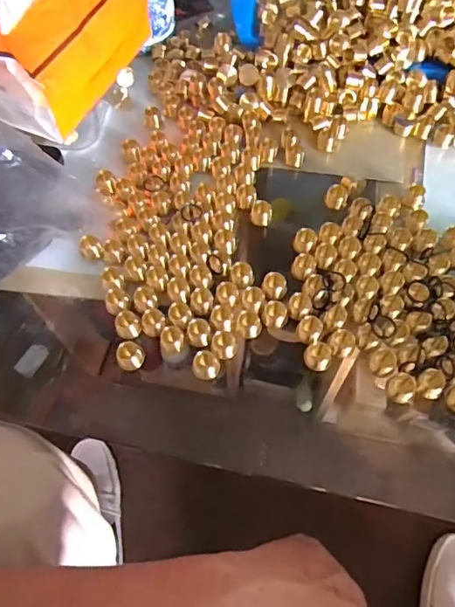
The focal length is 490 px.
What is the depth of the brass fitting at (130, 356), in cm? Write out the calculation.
Edges: (130, 340), (130, 372)
Real span: about 2.5 cm
Apparent span = 372 - 340 = 32 px
Distance from the camera = focal length * real span / apparent span = 490 * 2.5 / 32 = 38.3 cm
